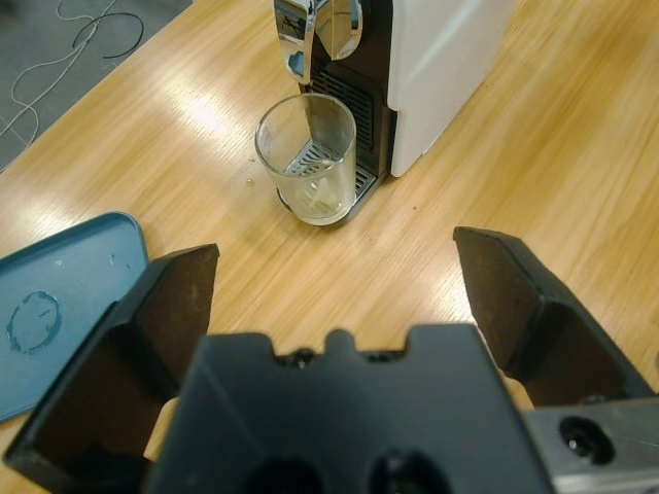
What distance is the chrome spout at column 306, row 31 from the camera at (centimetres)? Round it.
16 cm
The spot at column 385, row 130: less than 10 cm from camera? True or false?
false
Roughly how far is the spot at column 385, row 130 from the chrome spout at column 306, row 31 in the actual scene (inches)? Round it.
4 in
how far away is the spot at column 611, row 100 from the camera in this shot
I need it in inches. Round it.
13 in
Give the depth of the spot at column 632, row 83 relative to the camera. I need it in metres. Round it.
0.33 m
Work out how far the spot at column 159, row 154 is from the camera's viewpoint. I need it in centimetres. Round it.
36 cm
